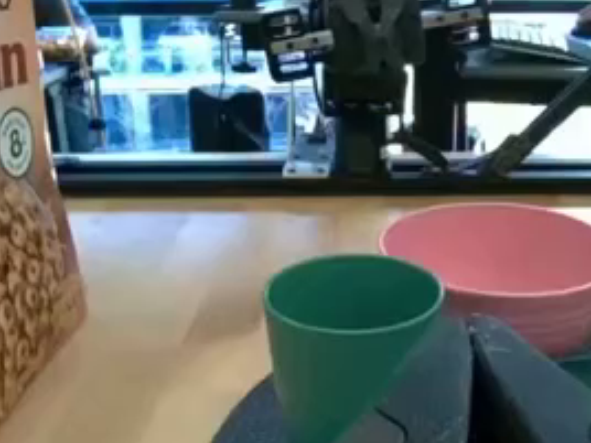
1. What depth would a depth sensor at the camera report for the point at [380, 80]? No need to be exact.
approximately 28 inches
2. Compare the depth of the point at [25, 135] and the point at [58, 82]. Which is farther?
the point at [58, 82]
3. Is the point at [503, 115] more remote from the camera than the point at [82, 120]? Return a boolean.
false
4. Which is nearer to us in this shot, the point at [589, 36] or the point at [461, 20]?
the point at [461, 20]
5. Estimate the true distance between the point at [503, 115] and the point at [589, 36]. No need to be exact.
approximately 18 inches
